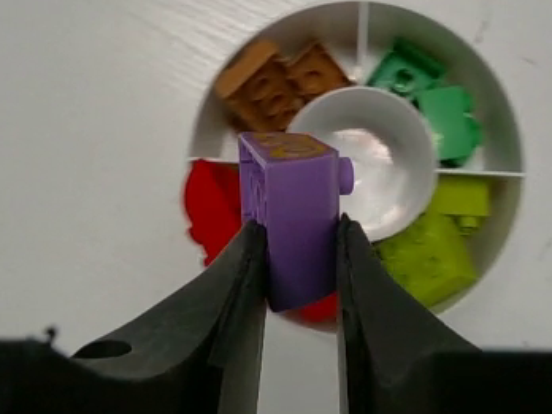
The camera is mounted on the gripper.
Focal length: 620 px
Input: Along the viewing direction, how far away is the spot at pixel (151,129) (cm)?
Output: approx. 37.2 cm
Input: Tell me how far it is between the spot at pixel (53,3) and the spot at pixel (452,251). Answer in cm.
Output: approx. 27.6 cm
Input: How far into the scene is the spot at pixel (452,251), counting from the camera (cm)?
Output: approx. 26.9 cm
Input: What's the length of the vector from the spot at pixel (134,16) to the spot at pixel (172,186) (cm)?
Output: approx. 10.4 cm
